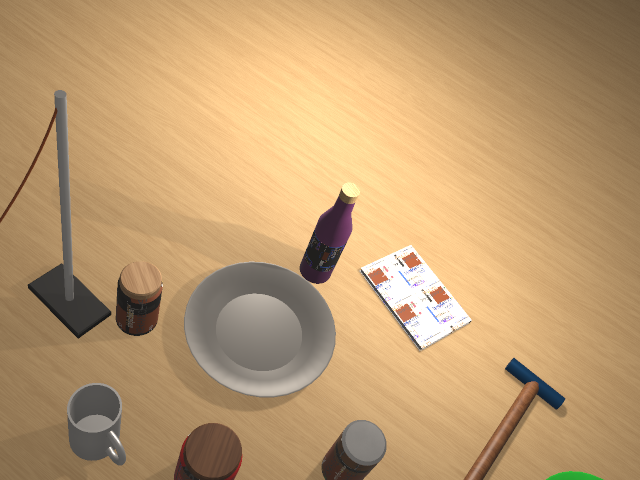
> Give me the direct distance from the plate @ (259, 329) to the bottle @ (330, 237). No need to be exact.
The distance separating the plate @ (259, 329) and the bottle @ (330, 237) is roughly 20 cm.
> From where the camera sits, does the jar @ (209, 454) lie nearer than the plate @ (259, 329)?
yes
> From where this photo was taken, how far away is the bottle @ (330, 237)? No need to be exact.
As far as I can tell, the bottle @ (330, 237) is 117 cm from the camera.
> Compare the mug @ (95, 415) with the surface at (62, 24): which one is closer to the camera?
Between the mug @ (95, 415) and the surface at (62, 24), the one closer to the camera is the mug @ (95, 415).
